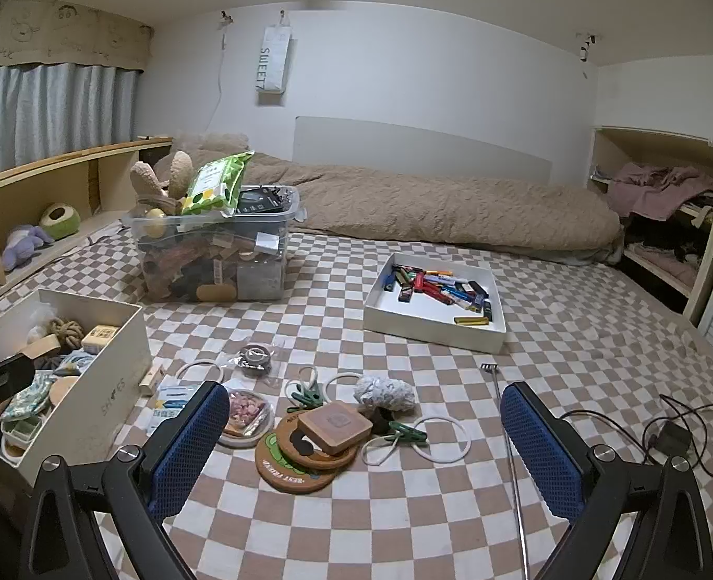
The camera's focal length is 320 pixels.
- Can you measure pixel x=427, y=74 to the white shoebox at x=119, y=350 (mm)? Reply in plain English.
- Measured point to point, pixel x=427, y=74 and the white shoebox at x=119, y=350 are 1381 mm apart.
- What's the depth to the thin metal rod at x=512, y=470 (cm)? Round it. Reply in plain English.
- The thin metal rod at x=512, y=470 lies at roughly 31 cm from the camera.
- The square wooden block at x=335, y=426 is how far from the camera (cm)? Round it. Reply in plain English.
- The square wooden block at x=335, y=426 lies at roughly 35 cm from the camera.
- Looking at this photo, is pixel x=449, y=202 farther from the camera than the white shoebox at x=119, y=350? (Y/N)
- Y
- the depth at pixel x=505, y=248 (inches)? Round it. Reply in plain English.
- From the lens, pixel x=505, y=248 is about 40 in away.
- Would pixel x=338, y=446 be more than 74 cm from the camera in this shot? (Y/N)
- N
